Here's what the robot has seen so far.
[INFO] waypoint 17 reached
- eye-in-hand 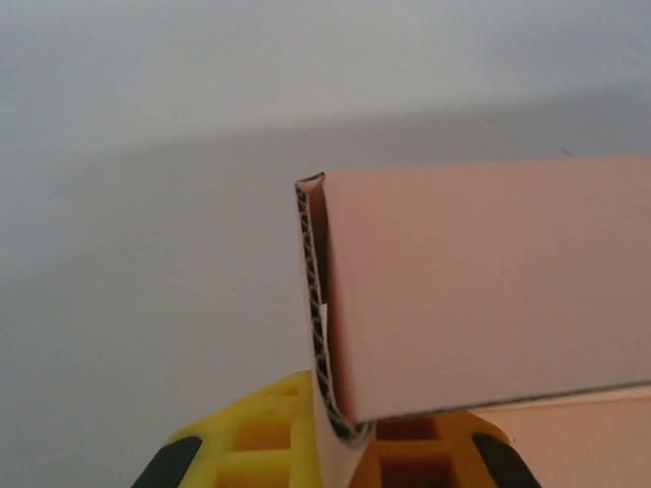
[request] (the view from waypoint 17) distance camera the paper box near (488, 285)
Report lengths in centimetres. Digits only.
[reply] 6.8
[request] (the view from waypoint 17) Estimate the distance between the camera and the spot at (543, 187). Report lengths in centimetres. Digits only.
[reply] 8.6
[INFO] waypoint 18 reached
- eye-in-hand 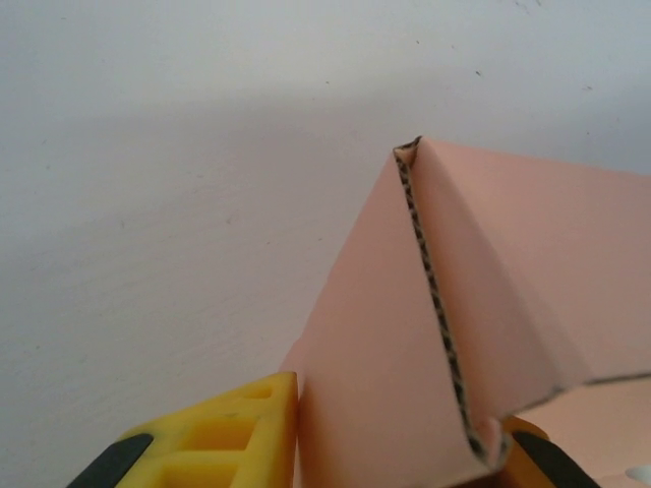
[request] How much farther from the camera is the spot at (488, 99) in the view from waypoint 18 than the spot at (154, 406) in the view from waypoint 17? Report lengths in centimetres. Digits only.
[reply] 9.6
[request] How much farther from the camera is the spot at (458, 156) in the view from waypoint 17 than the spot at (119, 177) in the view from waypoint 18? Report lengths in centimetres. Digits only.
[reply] 4.8
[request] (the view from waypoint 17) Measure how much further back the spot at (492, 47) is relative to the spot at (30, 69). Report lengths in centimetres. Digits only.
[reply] 5.3
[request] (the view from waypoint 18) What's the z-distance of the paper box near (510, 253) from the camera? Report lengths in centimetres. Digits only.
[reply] 5.3
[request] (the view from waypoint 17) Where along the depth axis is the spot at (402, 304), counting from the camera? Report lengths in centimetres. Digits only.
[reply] 6.5
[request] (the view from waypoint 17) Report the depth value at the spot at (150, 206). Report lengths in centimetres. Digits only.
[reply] 14.4
